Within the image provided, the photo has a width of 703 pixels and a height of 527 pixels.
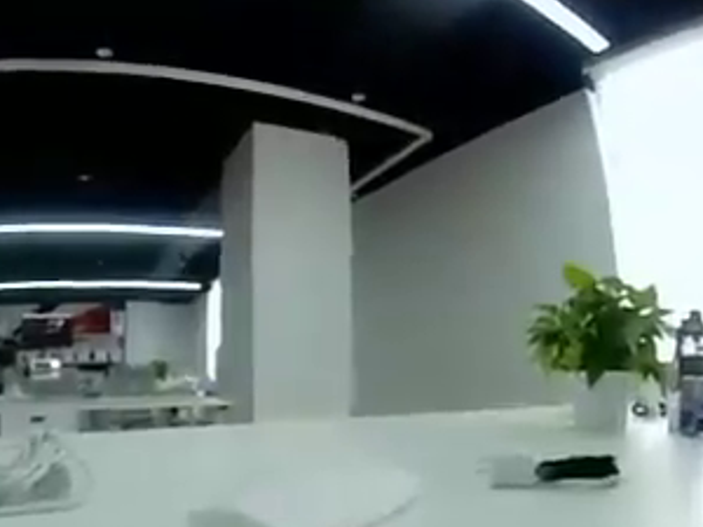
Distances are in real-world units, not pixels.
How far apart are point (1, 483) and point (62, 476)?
0.228ft

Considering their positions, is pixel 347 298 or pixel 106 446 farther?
pixel 347 298

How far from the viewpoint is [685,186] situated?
2.11 meters

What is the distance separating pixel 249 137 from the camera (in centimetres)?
329.8

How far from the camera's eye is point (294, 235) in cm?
322.2

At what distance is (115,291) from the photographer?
4923mm

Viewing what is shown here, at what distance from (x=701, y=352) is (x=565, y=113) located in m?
2.34

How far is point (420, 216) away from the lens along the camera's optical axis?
380.4 cm

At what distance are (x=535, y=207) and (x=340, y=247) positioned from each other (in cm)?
131.4

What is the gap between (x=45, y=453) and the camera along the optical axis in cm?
42.8

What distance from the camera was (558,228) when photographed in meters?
2.75

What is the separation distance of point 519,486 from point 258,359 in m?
2.56

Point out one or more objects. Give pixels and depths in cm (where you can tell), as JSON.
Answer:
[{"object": "potted plant", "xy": [598, 336], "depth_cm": 97.2}, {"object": "charger", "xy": [514, 471], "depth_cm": 47.7}, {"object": "white power strip", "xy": [305, 509]}]

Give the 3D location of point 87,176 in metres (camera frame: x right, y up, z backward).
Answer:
(-2.277, 0.896, -3.976)

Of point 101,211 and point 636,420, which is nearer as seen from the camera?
point 636,420

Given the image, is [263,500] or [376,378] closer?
[263,500]

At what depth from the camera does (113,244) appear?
4.88m

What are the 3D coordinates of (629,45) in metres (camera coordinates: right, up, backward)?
(1.560, 1.330, -2.303)
